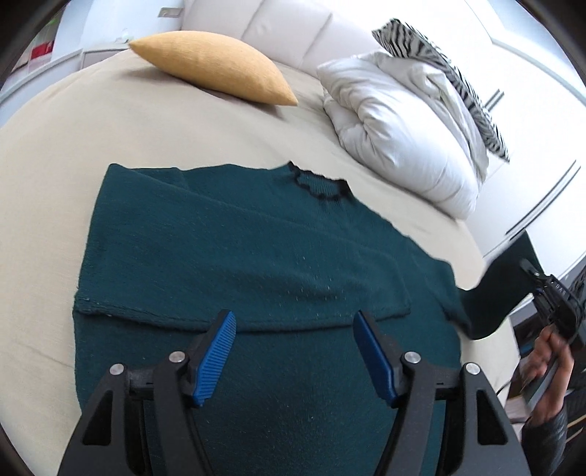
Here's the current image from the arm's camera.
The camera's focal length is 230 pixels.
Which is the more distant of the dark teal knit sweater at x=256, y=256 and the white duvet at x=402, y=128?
the white duvet
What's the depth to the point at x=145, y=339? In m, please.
0.114 metres
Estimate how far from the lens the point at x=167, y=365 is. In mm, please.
65 millimetres
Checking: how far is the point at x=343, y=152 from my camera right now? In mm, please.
507 millimetres
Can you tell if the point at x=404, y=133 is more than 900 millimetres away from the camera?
nope
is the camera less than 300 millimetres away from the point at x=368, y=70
nope
